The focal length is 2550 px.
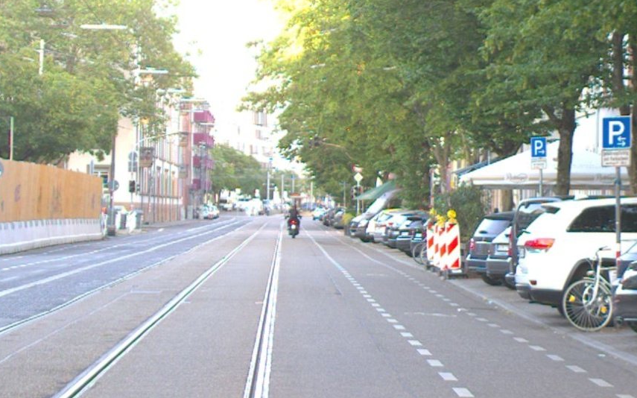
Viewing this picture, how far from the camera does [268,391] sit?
20.5 metres

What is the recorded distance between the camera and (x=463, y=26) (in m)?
55.3

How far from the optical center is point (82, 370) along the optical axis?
74.6ft

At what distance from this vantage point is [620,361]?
26972mm
